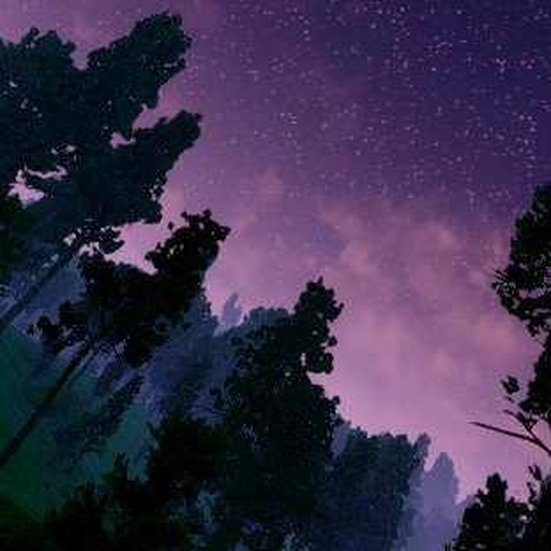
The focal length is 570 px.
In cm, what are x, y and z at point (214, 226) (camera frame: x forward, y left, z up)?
(5087, 505, 474)

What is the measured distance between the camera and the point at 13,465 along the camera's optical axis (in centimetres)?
5601

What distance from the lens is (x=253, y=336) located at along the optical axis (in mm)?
81274

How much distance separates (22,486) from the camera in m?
55.3

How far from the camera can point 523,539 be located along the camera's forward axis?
75.2 feet

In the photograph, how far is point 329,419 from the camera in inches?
3116

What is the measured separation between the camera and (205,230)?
50.7 metres

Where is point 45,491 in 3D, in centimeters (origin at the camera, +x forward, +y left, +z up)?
(6495, 2264, -2091)

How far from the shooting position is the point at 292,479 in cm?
7556

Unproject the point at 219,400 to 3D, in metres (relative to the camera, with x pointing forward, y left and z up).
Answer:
(75.68, 6.29, -14.68)

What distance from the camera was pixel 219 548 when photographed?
86.2 metres

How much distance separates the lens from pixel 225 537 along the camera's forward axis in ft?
288
